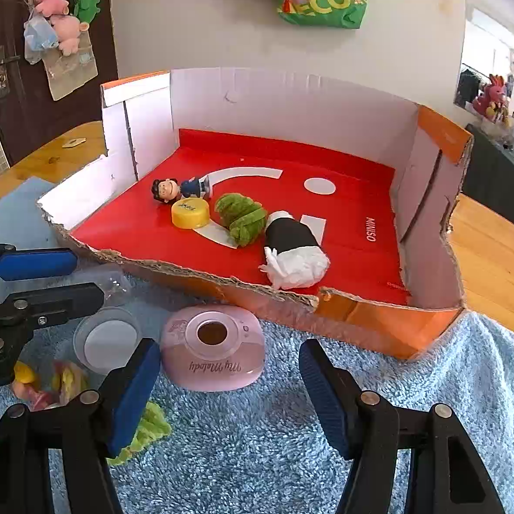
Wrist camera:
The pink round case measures 4 centimetres across.
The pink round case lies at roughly 11 centimetres from the camera.
